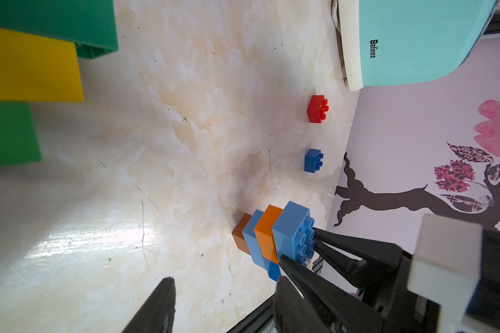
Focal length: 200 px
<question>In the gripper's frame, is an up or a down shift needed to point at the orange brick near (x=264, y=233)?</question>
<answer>In the end effector's frame, the vertical direction toward the orange brick near (x=264, y=233) is down.</answer>
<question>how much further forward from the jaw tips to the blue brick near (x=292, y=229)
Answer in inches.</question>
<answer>Along where the gripper points, the separation between its tips and the blue brick near (x=292, y=229) is 2.5 in.</answer>
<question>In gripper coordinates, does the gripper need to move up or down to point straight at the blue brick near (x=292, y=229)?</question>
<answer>In the gripper's frame, the vertical direction toward the blue brick near (x=292, y=229) is down.</answer>
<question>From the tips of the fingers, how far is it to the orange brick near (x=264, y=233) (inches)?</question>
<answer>The gap between the jaw tips and the orange brick near (x=264, y=233) is about 3.7 in.</answer>
